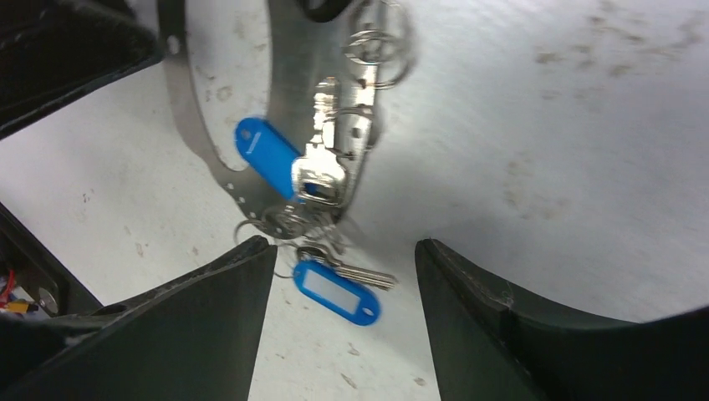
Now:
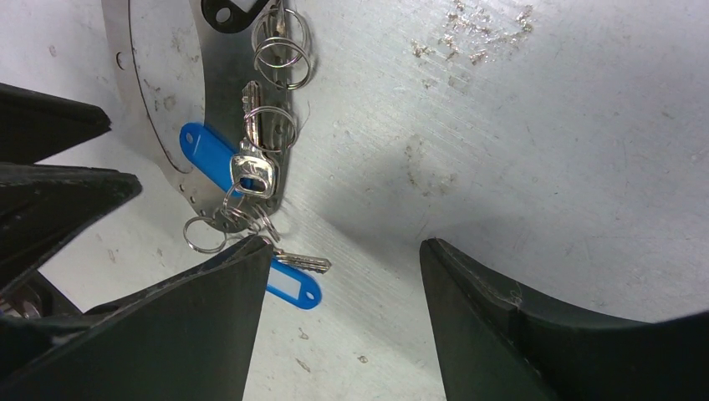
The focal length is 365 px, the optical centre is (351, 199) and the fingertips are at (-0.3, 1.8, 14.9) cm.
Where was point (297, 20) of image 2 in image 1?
[395, 11]
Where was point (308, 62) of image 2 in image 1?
[403, 60]
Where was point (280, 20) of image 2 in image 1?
[375, 10]
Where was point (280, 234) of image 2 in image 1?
[344, 246]
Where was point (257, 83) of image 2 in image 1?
[335, 80]
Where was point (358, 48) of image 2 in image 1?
[467, 49]
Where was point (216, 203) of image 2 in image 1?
[268, 206]
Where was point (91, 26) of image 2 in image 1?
[139, 4]
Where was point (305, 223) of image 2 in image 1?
[374, 236]
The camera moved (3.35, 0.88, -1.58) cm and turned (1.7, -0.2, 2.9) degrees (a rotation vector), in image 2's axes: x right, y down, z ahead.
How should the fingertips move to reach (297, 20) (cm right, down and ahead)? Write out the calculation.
Same point in image 1: (395, 11)
Lens distortion: small
With the camera's turn undone = (395, 11) rotated by (-1.7, 0.2, -2.9) degrees = (386, 22)
Disparity in x = 386 - 297 = 89 px
Pixels from centre = 386 - 351 = 35 px
Depth = (focal length × move right - pixels from centre × move ahead) / disparity = (365 × 3.35 - 35 × (-1.58)) / 89 = (1222.75 - (-55.3)) / 89 = 1278.05 / 89 = 14.4 cm
Right of the camera ≈ -2.2 cm
Down from the camera ≈ -7.2 cm
Offset = (right, down, depth) - fingertips = (-2.2, -7.2, 14.4) - (-0.3, 1.8, 14.9) = (-1.9, -9.0, -0.5) cm
Between the fingers? no
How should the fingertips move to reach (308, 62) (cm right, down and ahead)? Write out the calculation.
Same point in image 1: (403, 60)
Lens distortion: small
With the camera's turn undone = (403, 60) rotated by (-1.7, 0.2, -2.9) degrees = (397, 70)
Disparity in x = 397 - 308 = 89 px
Pixels from centre = 397 - 351 = 46 px
Depth = (focal length × move right - pixels from centre × move ahead) / disparity = (365 × 3.35 - 46 × (-1.58)) / 89 = (1222.75 - (-72.68)) / 89 = 1295.43 / 89 = 14.6 cm
Right of the camera = (x - centre x) × depth / focal length = (308 - 351) × 14.6 / 365 = -1.7 cm
Down from the camera = (y - centre y) × depth / focal length = (62 - 199) × 14.6 / 365 = -5.5 cm
Offset = (right, down, depth) - fingertips = (-1.7, -5.5, 14.6) - (-0.3, 1.8, 14.9) = (-1.4, -7.3, -0.3) cm
Between the fingers? no
